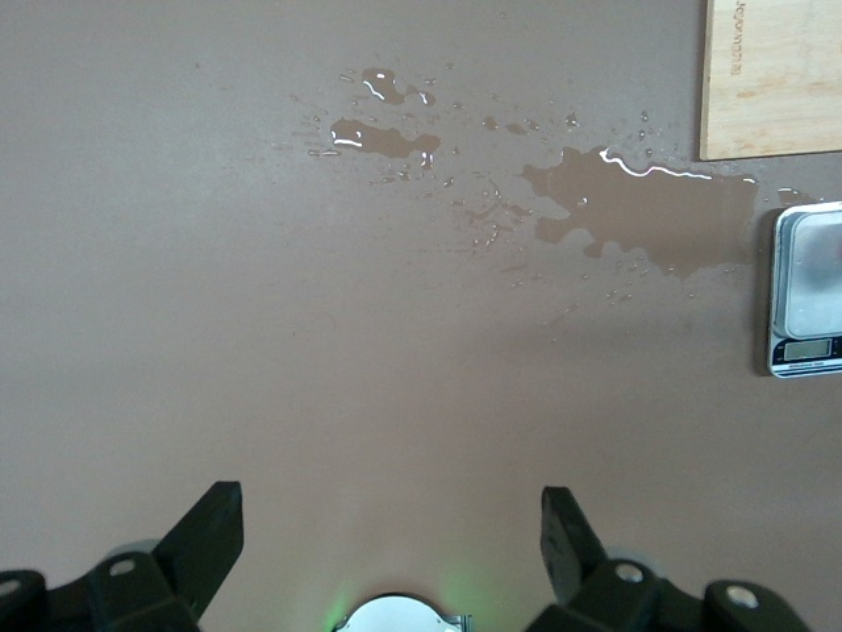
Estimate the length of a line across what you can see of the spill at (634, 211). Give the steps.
Real size ≈ 24.7 cm
Edge pixels: (538, 194), (743, 232)
Apparent size = √((743 - 538)² + (232 - 194)²) = 208 px
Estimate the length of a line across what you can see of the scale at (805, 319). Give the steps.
Real size ≈ 20.2 cm
Edge pixels: (805, 206), (805, 374)
Apparent size = 374 - 206 = 168 px
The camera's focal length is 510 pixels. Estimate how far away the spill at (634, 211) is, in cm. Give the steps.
Distance from the camera = focal length × real size / apparent size = 510 × 24.7 / 208 = 60.6 cm
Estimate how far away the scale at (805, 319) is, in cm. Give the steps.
Distance from the camera = focal length × real size / apparent size = 510 × 20.2 / 168 = 61.3 cm
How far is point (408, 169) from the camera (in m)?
0.572
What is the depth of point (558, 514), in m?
0.133
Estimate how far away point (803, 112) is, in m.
0.545
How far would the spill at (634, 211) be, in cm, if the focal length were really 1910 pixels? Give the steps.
Distance from the camera = focal length × real size / apparent size = 1910 × 24.7 / 208 = 226.8 cm
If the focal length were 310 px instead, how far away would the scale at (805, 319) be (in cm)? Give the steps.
Distance from the camera = focal length × real size / apparent size = 310 × 20.2 / 168 = 37.3 cm
